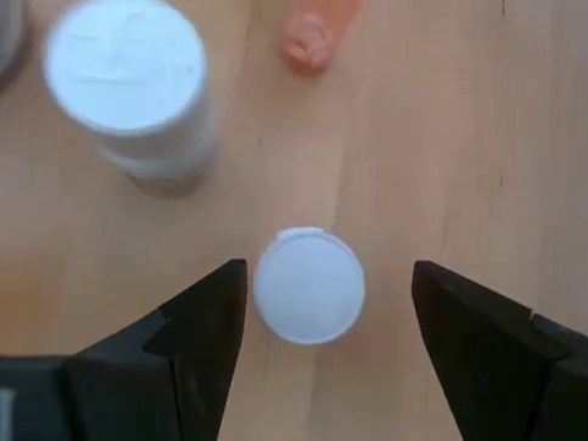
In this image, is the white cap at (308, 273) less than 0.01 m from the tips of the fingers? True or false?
false
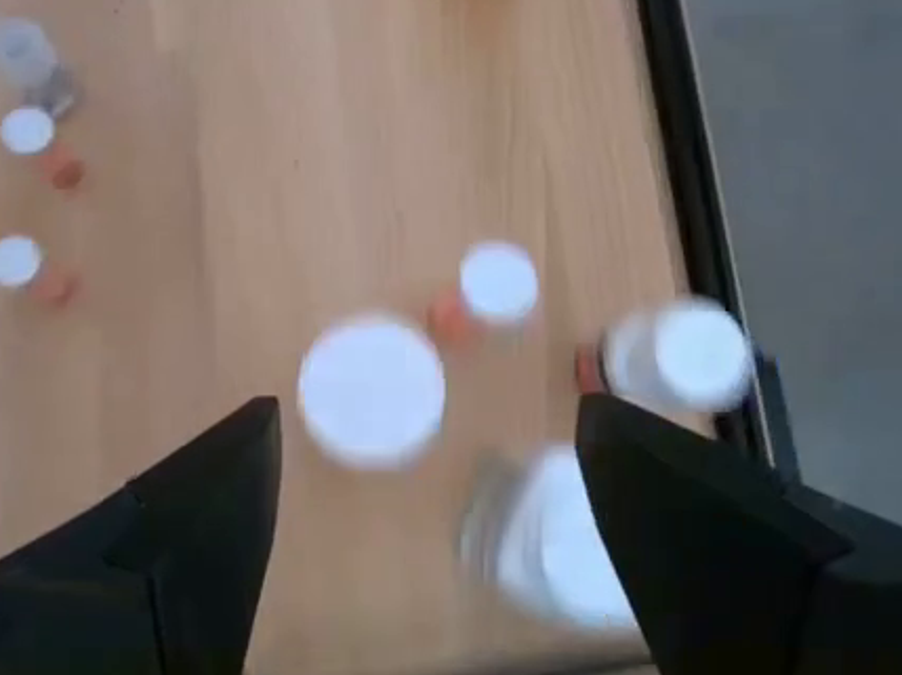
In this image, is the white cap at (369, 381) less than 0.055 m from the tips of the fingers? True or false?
false
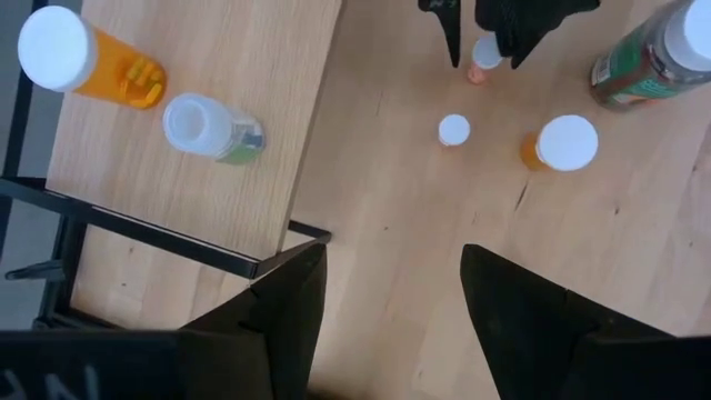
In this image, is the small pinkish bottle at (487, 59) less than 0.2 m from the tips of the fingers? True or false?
false
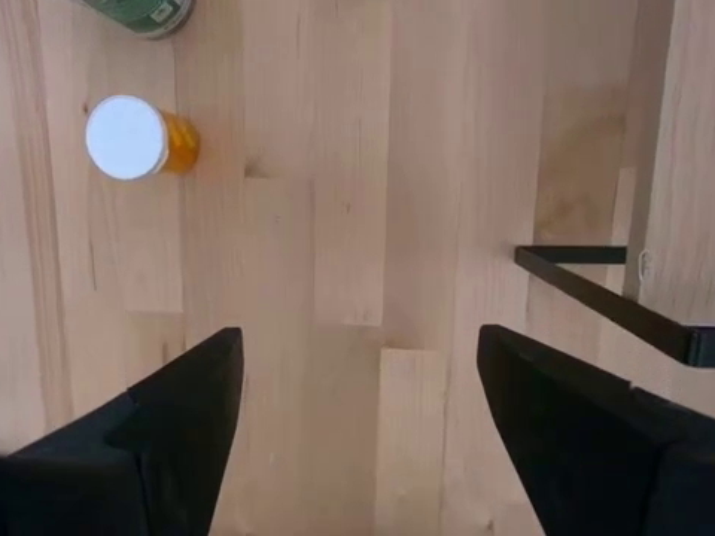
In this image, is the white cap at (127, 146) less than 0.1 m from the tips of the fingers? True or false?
false
